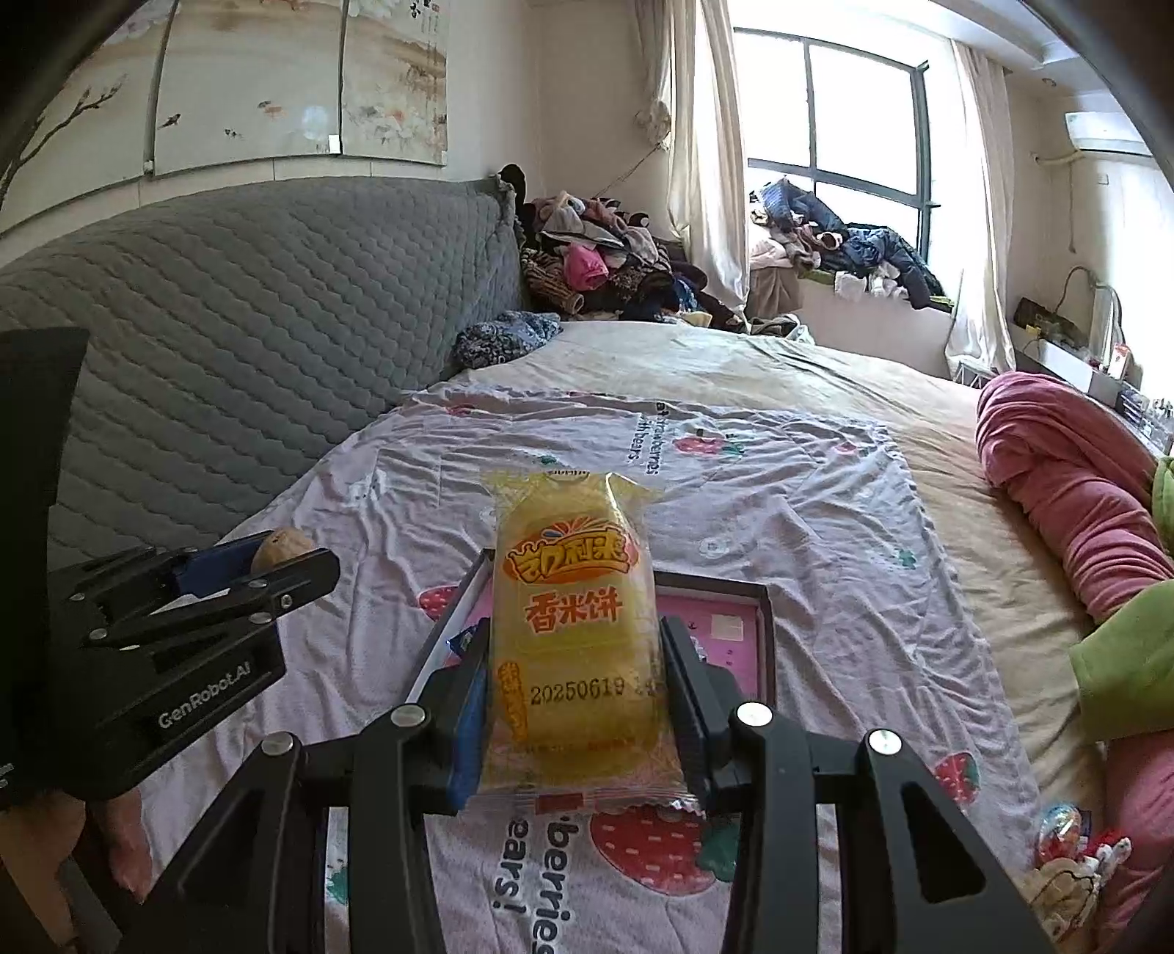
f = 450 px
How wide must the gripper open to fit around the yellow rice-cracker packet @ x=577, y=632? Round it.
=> 4 cm
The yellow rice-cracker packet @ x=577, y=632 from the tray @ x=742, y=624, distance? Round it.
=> 37 cm
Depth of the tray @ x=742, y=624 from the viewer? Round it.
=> 42 cm
